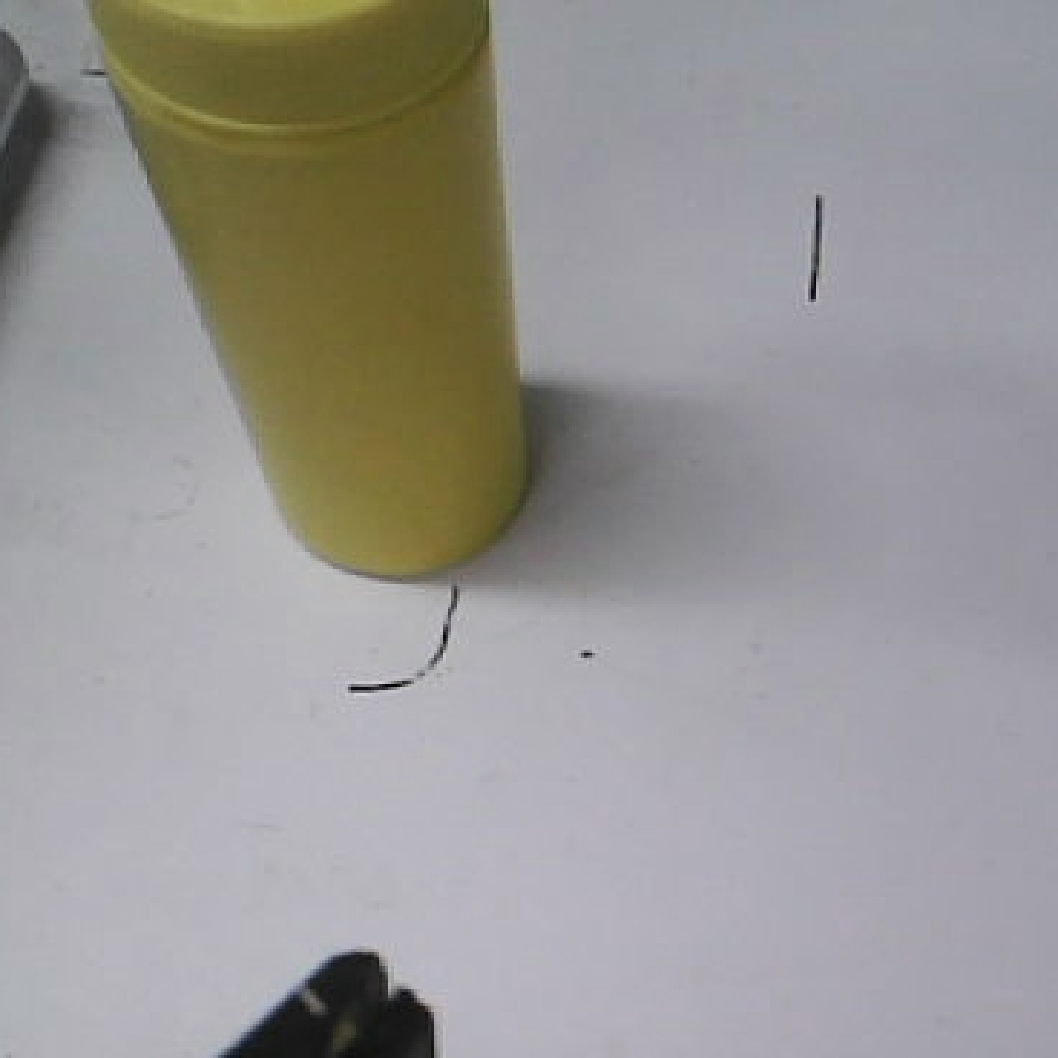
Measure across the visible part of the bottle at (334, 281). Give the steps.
Real size ≈ 5.8 cm
Opposite edges: (194, 293), (507, 267)
Size in pixels = √((507 − 194)² + (293 − 267)²) = 314 px
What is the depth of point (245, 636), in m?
0.336
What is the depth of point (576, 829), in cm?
32.2
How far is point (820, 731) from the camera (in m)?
0.338
